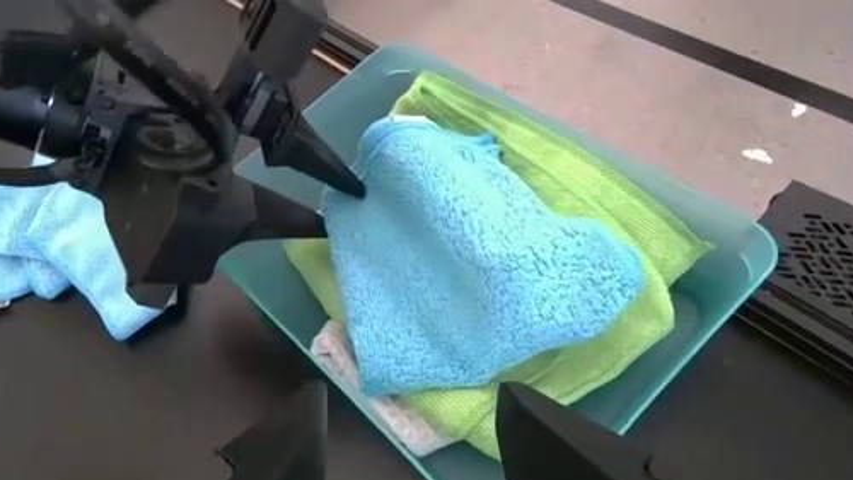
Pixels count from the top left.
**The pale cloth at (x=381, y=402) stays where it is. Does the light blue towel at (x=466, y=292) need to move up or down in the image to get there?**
Down.

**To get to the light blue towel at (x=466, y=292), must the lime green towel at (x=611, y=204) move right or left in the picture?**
Left.

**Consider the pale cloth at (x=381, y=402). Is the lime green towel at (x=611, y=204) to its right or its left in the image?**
Right.

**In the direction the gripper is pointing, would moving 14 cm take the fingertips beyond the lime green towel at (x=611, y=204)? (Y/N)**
N.

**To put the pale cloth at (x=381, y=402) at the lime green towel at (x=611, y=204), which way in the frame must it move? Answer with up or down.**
Up.

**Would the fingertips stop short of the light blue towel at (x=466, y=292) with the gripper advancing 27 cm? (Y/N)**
N.

